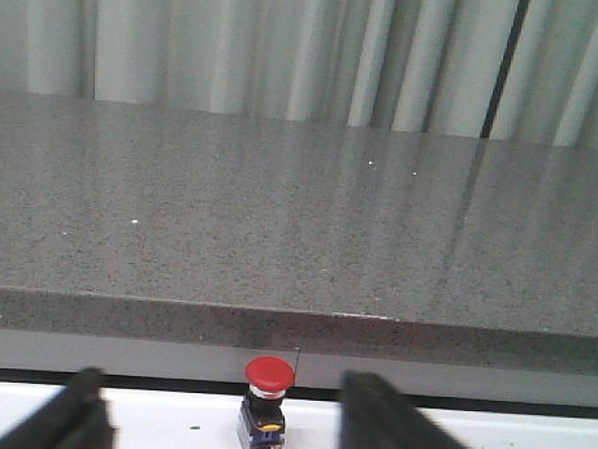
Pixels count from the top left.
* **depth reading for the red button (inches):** 19
